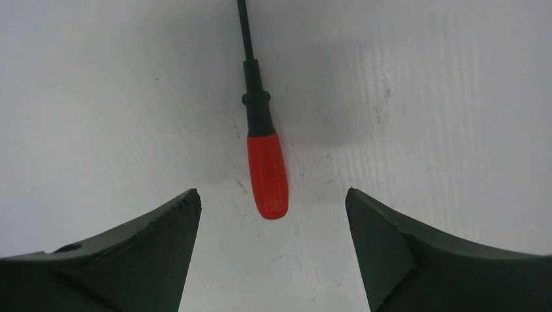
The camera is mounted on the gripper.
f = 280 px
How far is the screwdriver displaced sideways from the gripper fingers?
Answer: 0.4 centimetres to the left
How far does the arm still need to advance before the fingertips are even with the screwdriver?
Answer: 2.3 centimetres
